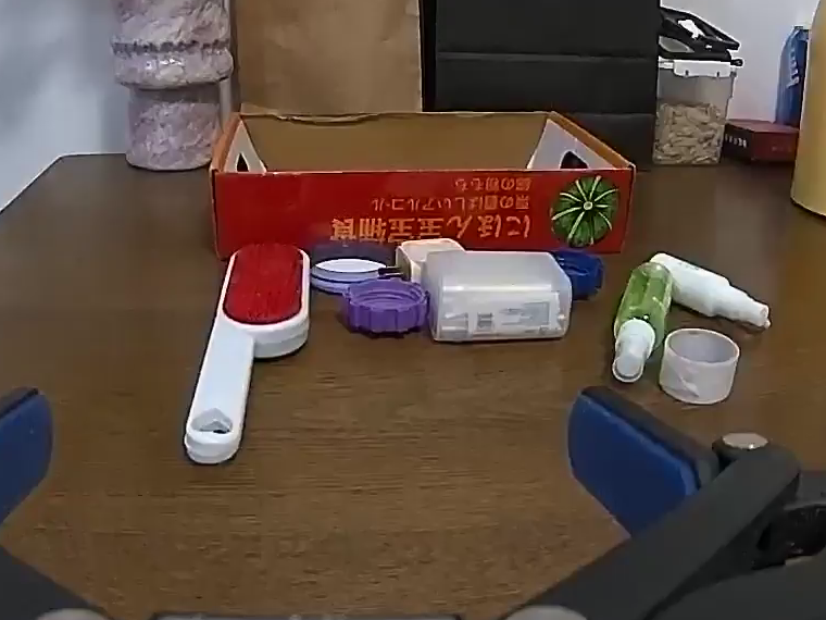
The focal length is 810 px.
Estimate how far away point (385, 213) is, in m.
0.609
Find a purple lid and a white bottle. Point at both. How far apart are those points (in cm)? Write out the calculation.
Purple lid: at (384, 306), depth ~ 49.0 cm
White bottle: at (708, 288), depth ~ 49.9 cm
Gap in the image plane ~ 22.3 cm
Depth gap = 49.9 - 49.0 = 0.9 cm
Total distance = sqrt(gap in the image plane**2 + depth gap**2) = sqrt(22.3**2 + 0.9**2) = 22.3 cm
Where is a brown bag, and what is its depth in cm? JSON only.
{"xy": [325, 17], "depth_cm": 87.8}
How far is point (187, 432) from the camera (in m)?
0.363
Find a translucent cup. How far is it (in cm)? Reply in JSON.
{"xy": [698, 364], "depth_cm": 39.7}
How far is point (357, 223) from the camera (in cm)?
61.2
